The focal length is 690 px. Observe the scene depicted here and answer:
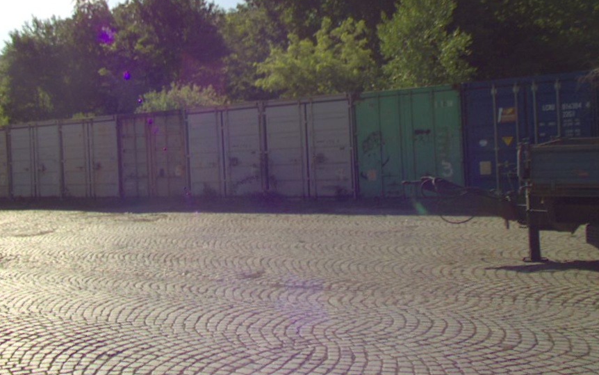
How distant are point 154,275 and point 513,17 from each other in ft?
101

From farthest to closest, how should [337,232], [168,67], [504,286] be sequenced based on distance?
[168,67] > [337,232] > [504,286]

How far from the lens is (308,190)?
1763 centimetres

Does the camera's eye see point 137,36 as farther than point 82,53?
No

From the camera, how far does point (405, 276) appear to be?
328 inches

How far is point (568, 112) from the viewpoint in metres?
15.1

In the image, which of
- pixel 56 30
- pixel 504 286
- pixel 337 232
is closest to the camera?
pixel 504 286

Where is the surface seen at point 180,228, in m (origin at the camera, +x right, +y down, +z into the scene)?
(-2.39, 0.81, 13.70)

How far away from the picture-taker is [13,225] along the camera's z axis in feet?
52.0

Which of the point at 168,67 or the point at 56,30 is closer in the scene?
the point at 168,67

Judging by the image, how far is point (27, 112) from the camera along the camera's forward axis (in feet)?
158

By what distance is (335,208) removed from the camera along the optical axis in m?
16.2

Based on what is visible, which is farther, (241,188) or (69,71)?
(69,71)

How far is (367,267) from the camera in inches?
358

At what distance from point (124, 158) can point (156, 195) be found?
158cm

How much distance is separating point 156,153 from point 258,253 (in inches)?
388

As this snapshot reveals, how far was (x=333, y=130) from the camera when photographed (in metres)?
17.2

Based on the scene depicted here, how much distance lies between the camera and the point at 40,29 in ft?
171

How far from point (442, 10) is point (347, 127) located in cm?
828

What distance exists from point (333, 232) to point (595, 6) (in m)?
26.9

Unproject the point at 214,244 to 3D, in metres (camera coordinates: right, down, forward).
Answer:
(-1.41, 0.91, 11.40)

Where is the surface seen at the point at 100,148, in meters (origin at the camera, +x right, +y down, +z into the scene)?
(-6.04, -1.15, 20.41)

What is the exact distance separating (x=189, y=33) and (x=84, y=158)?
804 inches
